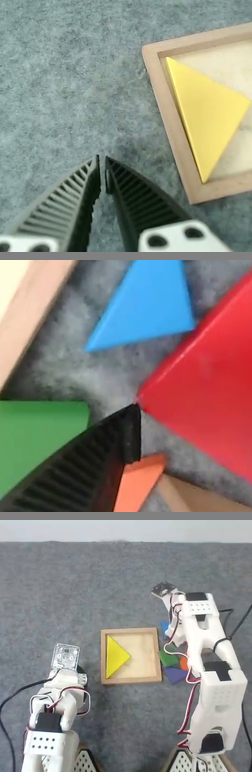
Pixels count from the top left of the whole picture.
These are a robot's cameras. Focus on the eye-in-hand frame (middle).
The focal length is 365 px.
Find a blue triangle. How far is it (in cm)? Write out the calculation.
Pixel: (143, 295)
Opposite edges: (125, 276), (193, 314)
Apparent span = √((193 − 125)² + (314 − 276)²) = 78 px
Actual span ≈ 2.2 cm
Distance from the camera = focal length × actual span / apparent span = 365 × 2.2 / 78 = 10.3 cm
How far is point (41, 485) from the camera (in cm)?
8.7
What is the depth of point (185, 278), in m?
0.10
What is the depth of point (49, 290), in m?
0.10
